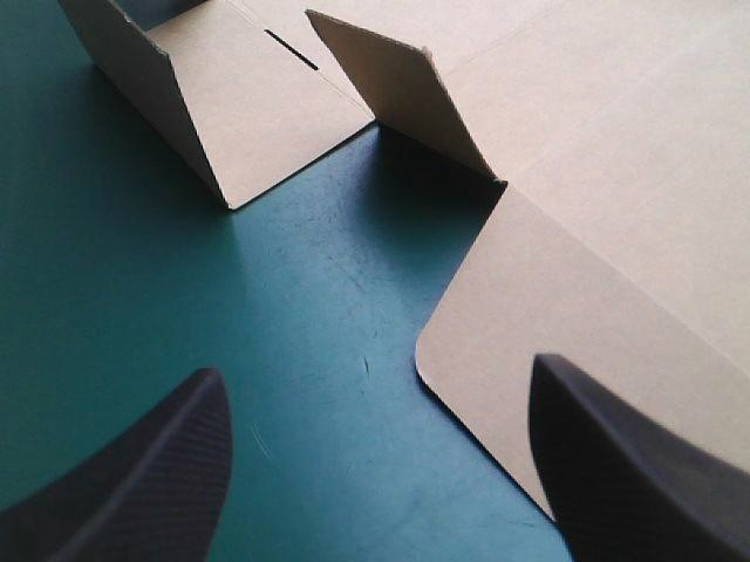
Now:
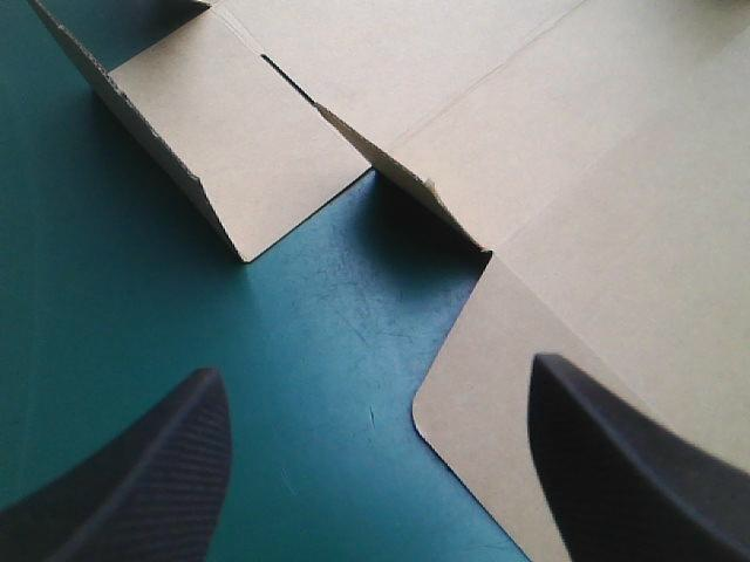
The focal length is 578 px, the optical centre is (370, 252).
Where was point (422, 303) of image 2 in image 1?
[428, 247]
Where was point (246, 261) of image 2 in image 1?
[232, 209]
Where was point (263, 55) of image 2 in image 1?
[266, 30]
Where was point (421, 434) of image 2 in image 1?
[426, 384]
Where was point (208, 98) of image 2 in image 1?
[207, 68]
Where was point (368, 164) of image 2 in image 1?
[371, 116]
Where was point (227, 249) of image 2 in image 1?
[213, 199]
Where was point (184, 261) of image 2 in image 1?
[164, 210]
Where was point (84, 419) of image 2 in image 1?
[29, 369]
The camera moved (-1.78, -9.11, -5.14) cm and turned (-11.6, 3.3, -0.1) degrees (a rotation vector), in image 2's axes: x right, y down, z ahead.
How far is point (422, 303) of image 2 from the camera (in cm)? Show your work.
Same point in image 1: (428, 247)
Lens distortion: small
With the camera's turn undone = (428, 247) rotated by (11.6, -3.3, 0.1) degrees = (395, 128)
Disparity in y = 128 − 303 = -175 px
Pixels from centre = 128 − 252 = -124 px
Depth = (focal length × move down − pixels from centre × move ahead) / disparity = (578 × (-9.11) − (-124) × (-5.14)) / (-175) = (-5265.58 − 637.36) / (-175) = -5902.94 / (-175) = 33.7 cm
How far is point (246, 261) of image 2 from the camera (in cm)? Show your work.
Same point in image 1: (232, 209)
Lens distortion: small
With the camera's turn undone = (232, 209) rotated by (11.6, -3.3, 0.1) degrees = (191, 86)
Disparity in y = 86 − 261 = -175 px
Pixels from centre = 86 − 252 = -166 px
Depth = (focal length × move down − pixels from centre × move ahead) / disparity = (578 × (-9.11) − (-166) × (-5.14)) / (-175) = (-5265.58 − 853.24) / (-175) = -6118.82 / (-175) = 35.0 cm
